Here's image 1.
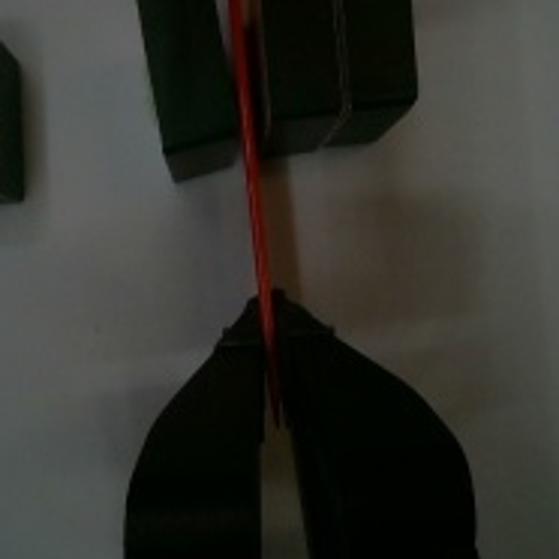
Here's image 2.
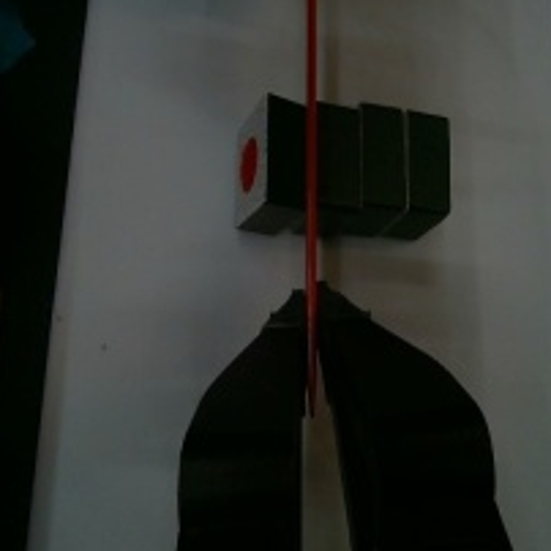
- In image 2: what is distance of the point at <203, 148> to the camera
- 8.1 inches
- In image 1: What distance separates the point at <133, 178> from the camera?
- 5.8 inches
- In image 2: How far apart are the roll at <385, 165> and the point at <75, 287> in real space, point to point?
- 5.7 inches
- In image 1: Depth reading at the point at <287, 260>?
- 6.1 inches
